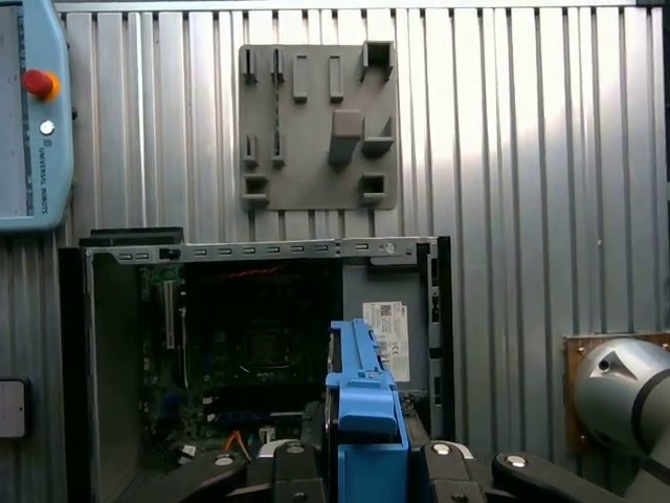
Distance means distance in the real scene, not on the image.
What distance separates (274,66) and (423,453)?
50.6 cm

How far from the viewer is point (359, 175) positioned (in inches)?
21.49

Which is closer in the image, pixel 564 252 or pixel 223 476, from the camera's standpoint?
pixel 223 476

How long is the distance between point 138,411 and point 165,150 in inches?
13.15

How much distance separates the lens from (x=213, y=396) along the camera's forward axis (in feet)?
1.708

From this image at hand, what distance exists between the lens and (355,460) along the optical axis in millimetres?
120

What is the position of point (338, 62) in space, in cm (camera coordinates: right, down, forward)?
(0.5, -25.2, 53.7)

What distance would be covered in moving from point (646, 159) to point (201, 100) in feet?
2.014

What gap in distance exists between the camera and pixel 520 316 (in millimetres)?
562

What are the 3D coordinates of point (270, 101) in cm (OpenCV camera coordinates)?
(-8.4, -20.2, 53.8)

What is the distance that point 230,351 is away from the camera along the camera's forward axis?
0.528m

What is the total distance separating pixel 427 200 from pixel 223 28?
356 millimetres

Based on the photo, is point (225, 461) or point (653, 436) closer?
point (225, 461)

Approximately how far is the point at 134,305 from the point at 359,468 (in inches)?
18.35

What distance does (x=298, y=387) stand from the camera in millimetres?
531

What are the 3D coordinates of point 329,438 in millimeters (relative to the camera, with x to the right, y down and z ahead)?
(-2, 57, 129)

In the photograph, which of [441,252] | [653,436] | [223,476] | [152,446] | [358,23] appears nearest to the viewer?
[223,476]

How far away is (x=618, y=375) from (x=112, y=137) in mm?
711

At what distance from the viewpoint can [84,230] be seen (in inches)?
21.24

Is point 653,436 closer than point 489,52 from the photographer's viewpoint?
Yes

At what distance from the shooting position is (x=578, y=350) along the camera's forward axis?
55.5cm

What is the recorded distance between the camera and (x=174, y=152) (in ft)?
1.786

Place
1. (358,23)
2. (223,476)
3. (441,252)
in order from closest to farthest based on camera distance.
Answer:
(223,476)
(441,252)
(358,23)
